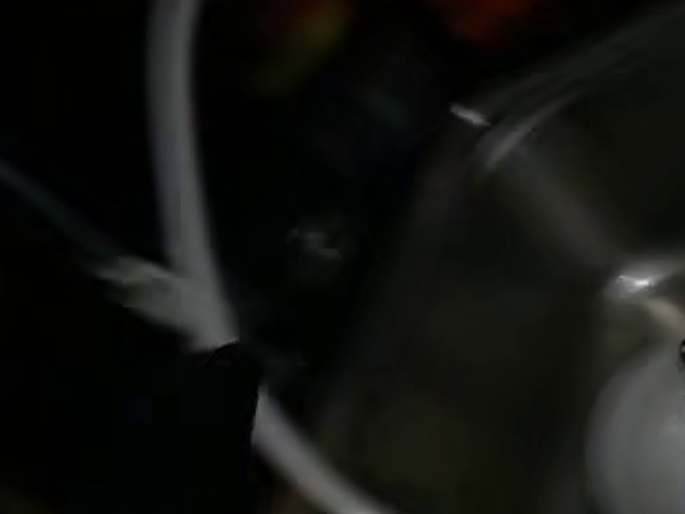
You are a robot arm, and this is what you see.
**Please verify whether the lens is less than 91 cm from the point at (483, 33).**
Yep.

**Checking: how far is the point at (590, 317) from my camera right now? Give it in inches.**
It's about 22.0 in away.

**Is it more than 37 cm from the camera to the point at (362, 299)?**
Yep.

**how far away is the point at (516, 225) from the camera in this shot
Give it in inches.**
It's about 21.0 in away.

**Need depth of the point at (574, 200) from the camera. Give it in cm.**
Depth: 53.8 cm.

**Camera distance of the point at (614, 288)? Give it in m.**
It's 0.561 m away.

